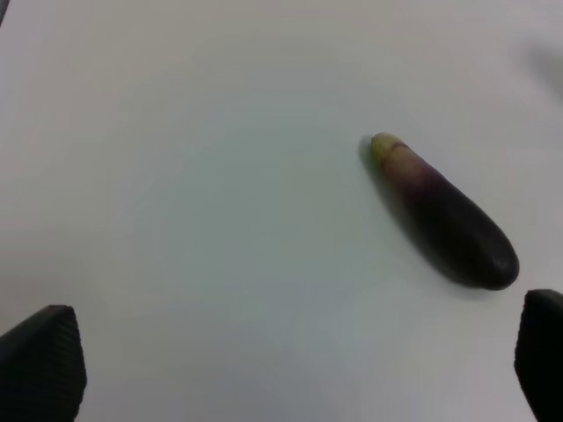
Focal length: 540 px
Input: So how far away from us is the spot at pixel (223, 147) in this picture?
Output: 17.6 inches
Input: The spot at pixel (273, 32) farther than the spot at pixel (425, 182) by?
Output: 3.2 inches
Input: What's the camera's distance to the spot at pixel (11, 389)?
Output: 3.6 inches
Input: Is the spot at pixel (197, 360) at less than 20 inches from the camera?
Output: yes
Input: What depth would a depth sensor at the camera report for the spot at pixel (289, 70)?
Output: 19.0 inches
